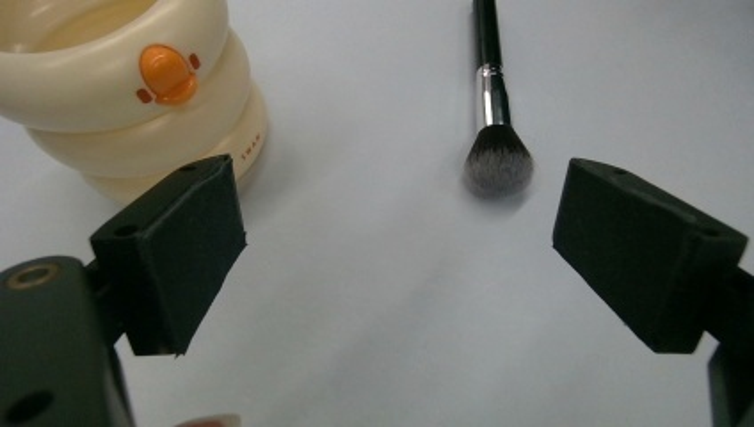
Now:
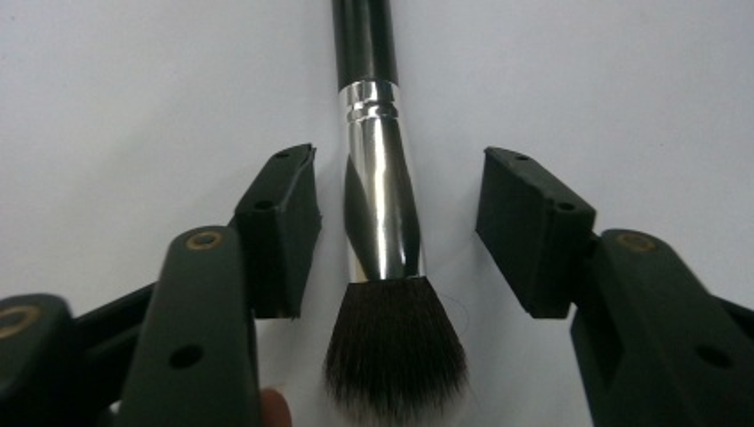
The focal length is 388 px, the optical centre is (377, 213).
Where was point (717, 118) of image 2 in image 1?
[662, 104]
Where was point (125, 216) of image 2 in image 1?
[374, 108]
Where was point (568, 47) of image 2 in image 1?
[584, 70]
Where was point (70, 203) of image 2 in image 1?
[351, 100]
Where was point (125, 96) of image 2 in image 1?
[379, 67]
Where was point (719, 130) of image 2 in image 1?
[664, 109]
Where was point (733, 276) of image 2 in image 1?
[674, 169]
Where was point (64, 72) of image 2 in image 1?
[354, 56]
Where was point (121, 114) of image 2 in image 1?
[377, 73]
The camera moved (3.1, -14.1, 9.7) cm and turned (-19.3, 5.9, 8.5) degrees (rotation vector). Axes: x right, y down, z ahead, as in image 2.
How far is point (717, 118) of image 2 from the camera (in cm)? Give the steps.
Match in image 1: (662, 104)
Lens distortion: small
Without the rotation = (662, 104) rotated by (19.3, -5.9, -8.5) degrees = (619, -90)
Shift in y = -90 - 118 = -208 px
Pixels from centre = -90 - 213 = -303 px
Depth = (focal length × move down - pixels from centre × move ahead) / shift = (388 × (-14.1) - (-303) × 9.7) / (-208) = (-5470.8 - (-2939.1)) / (-208) = -2531.7 / (-208) = 12.2 cm
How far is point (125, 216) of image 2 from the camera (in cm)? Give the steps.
Match in image 1: (374, 108)
Lens distortion: small
Without the rotation = (374, 108) rotated by (19.3, -5.9, -8.5) degrees = (300, -49)
Shift in y = -49 - 216 = -265 px
Pixels from centre = -49 - 213 = -262 px
Depth = (focal length × move down - pixels from centre × move ahead) / shift = (388 × (-14.1) - (-262) × 9.7) / (-265) = (-5470.8 - (-2541.4)) / (-265) = -2929.4 / (-265) = 11.1 cm
